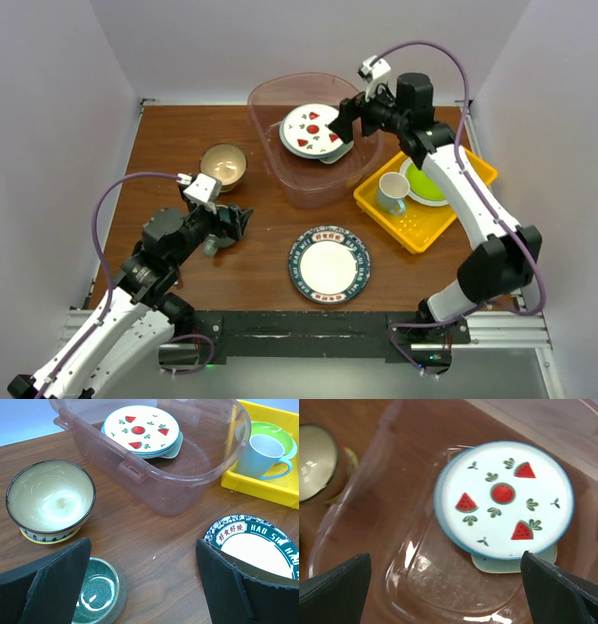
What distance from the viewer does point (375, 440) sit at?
14.19 inches

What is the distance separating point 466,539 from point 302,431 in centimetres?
30.7

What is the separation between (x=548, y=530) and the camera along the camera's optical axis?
0.396 meters

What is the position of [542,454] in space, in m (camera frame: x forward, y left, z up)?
(0.444, -0.157, 0.096)

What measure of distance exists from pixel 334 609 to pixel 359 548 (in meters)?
0.385

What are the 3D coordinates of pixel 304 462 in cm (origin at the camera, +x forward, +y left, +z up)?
(44.7, 24.5, 8.3)

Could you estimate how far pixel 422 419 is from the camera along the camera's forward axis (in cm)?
57.4

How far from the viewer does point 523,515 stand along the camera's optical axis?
41.1 centimetres

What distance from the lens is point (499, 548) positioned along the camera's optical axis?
39.1 cm

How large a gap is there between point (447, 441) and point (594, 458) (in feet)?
0.910

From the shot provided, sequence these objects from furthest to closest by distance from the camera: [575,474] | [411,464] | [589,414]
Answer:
[411,464] → [575,474] → [589,414]

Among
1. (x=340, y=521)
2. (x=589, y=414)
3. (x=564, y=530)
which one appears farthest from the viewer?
(x=564, y=530)

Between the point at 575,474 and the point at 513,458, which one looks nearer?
the point at 575,474

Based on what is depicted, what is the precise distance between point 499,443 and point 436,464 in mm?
132

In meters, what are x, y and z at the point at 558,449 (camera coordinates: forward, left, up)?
(0.432, -0.179, 0.100)

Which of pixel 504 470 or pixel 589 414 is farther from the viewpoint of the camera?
pixel 504 470

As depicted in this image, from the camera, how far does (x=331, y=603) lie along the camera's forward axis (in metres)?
0.097

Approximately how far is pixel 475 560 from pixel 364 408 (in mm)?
434

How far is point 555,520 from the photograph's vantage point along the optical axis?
40.2cm

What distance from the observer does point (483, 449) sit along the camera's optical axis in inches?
18.12

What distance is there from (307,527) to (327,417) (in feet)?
0.879

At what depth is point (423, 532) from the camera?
467mm

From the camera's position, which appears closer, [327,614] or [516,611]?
[327,614]
